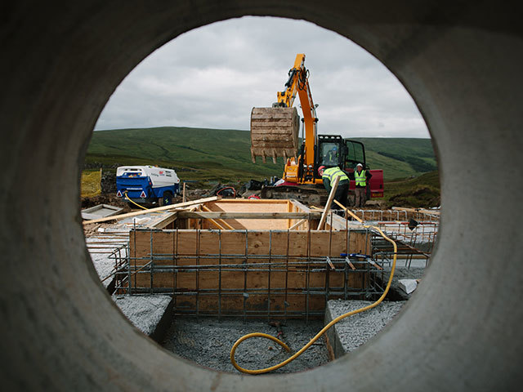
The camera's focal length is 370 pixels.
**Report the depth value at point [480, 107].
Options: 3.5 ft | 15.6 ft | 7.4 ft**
7.4 ft

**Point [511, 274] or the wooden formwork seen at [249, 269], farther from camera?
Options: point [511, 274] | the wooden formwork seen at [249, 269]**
the wooden formwork seen at [249, 269]

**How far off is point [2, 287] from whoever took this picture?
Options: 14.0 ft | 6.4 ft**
6.4 ft

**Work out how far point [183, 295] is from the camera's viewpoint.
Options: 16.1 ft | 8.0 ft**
16.1 ft

